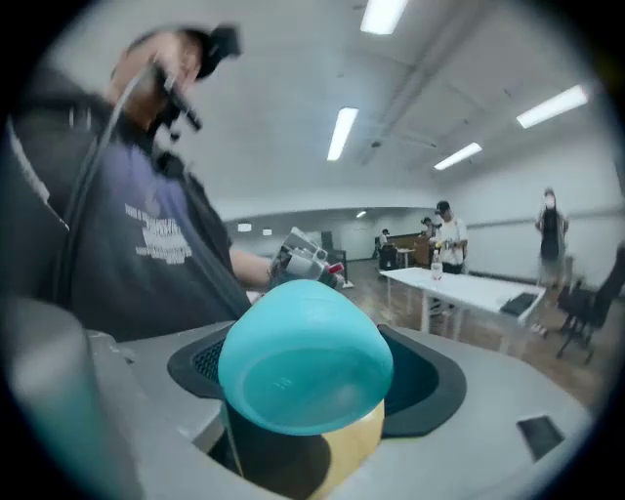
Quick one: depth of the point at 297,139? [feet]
10.3 feet
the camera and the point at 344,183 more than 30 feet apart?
No
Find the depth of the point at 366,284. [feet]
13.7 feet
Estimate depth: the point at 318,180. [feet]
13.5 feet
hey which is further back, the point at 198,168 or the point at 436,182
The point at 436,182
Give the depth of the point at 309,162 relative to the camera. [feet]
13.0 feet
